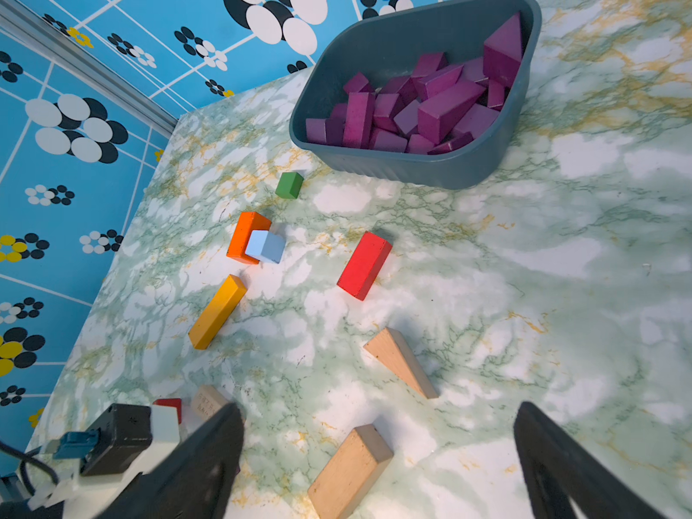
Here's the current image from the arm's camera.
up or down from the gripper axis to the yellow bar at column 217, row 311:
Down.
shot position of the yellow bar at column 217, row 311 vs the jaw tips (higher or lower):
Higher.
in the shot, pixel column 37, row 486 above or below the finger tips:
Below.
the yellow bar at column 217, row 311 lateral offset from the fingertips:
Left: 8 in.
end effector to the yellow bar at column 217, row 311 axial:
9 in.
